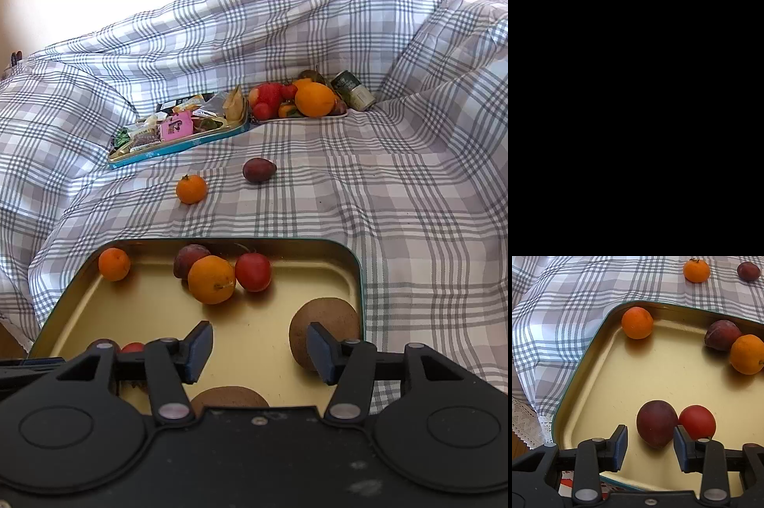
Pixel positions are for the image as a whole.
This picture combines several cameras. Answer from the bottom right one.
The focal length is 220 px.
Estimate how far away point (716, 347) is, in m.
0.24
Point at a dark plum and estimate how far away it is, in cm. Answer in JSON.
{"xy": [656, 422], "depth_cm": 18.0}
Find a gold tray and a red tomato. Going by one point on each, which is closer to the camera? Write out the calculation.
Gold tray: at (602, 375), depth: about 23.9 cm
Red tomato: at (698, 421), depth: about 18.6 cm
Comparison: 18.6 < 23.9
Closer: red tomato
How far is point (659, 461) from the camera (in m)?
0.20
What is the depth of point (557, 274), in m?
0.34
